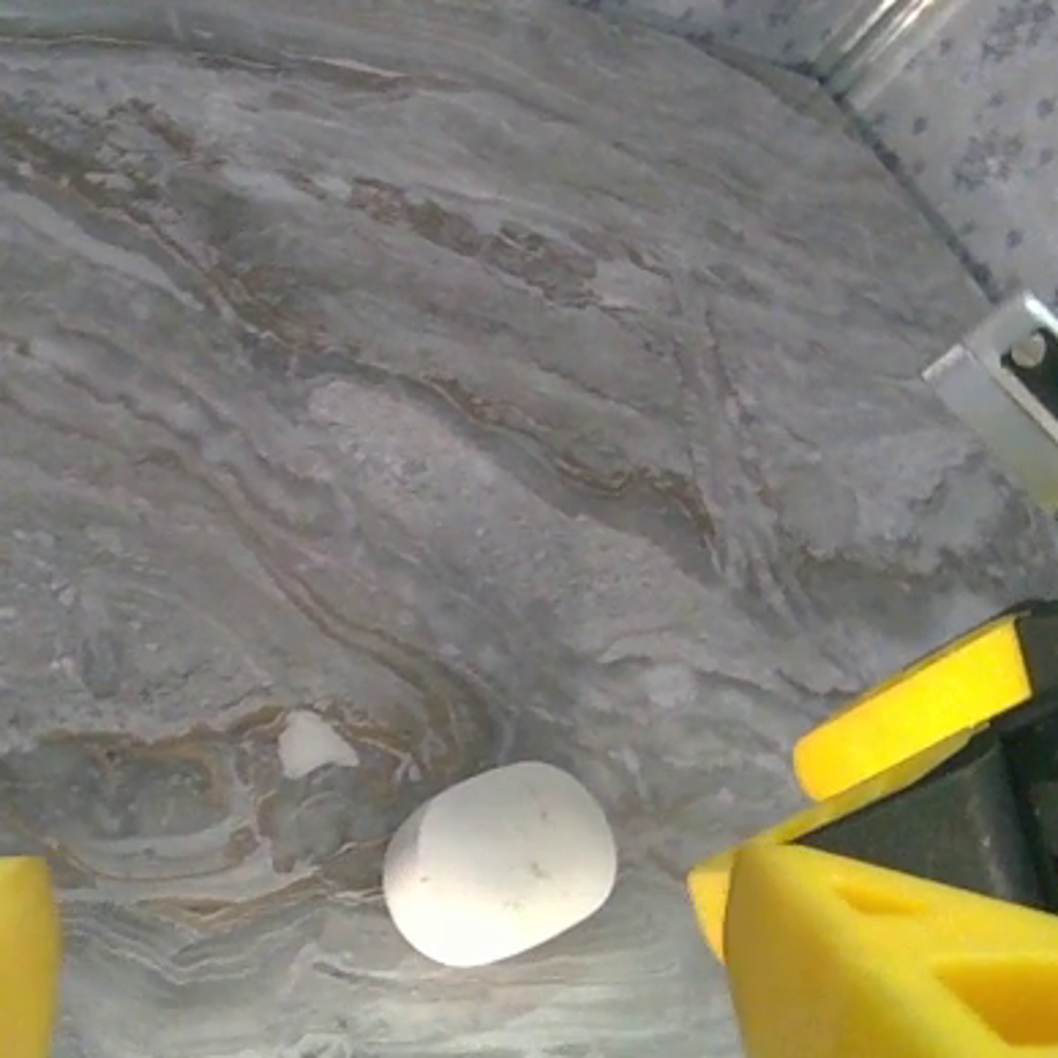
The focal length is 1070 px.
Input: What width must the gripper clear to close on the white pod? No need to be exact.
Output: The true width of the white pod is 4 cm.
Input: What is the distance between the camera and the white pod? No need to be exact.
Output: The camera's distance to the white pod comes out to 26 cm.
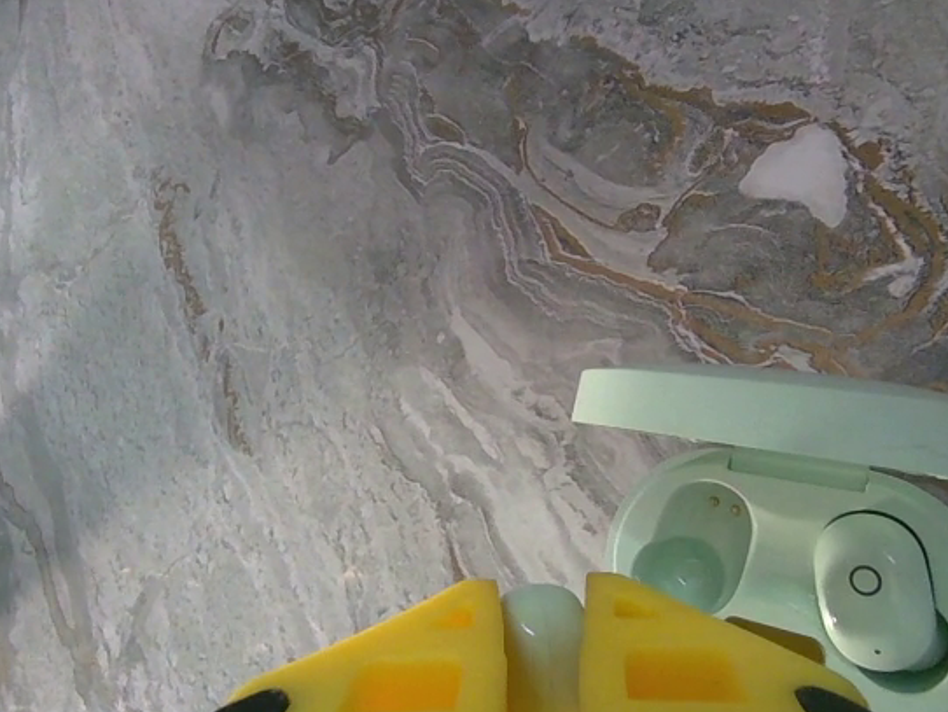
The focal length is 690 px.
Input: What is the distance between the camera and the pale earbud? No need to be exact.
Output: The camera's distance to the pale earbud comes out to 9 cm.
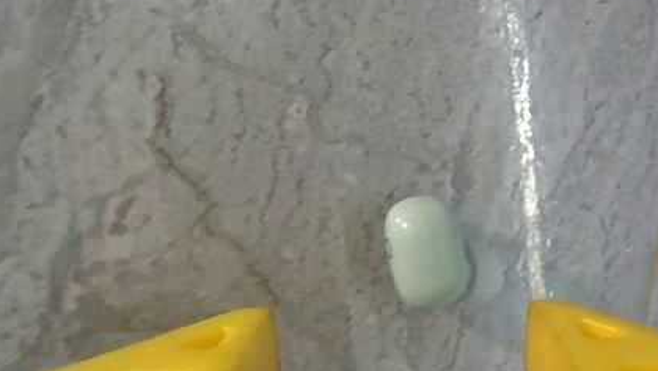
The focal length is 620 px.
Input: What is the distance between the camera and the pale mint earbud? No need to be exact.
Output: The camera's distance to the pale mint earbud comes out to 12 cm.
